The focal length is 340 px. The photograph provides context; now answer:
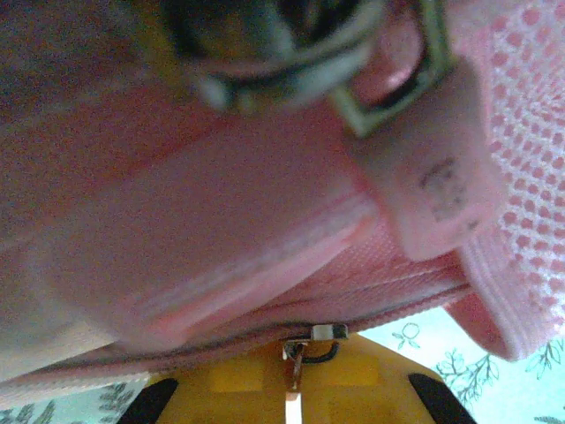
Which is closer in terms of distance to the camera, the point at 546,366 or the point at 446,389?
the point at 446,389

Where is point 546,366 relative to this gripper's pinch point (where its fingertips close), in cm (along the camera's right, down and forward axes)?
(9.3, 2.1, 3.0)

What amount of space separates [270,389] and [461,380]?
0.291 feet

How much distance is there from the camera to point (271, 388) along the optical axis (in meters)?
0.07

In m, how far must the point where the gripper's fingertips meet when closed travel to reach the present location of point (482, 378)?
0.08

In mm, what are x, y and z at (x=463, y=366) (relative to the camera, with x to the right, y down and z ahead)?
(62, 54, 119)

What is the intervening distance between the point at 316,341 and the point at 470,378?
80 mm

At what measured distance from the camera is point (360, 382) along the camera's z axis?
0.07 metres

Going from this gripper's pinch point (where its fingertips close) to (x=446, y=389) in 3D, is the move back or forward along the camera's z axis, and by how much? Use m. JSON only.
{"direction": "back", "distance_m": 0.035}

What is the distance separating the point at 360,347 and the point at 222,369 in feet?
0.10

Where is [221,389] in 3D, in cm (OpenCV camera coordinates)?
(-1.2, 3.3, 6.3)

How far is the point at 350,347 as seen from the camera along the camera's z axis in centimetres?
7.5

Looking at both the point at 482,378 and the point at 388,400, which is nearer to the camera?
the point at 388,400

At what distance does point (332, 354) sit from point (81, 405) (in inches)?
3.28

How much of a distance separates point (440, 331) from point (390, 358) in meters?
0.06

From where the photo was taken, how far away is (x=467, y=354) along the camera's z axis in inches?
4.70

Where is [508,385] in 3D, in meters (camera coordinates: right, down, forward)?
(0.080, 0.062, 0.122)

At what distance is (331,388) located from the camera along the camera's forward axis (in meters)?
0.06

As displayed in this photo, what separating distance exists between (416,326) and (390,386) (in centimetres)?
6.1

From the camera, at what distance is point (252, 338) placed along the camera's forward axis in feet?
0.25

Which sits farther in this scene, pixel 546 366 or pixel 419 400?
pixel 546 366

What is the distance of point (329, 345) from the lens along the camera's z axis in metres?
0.07

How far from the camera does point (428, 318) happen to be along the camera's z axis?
0.383ft

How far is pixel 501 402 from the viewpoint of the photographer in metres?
0.12
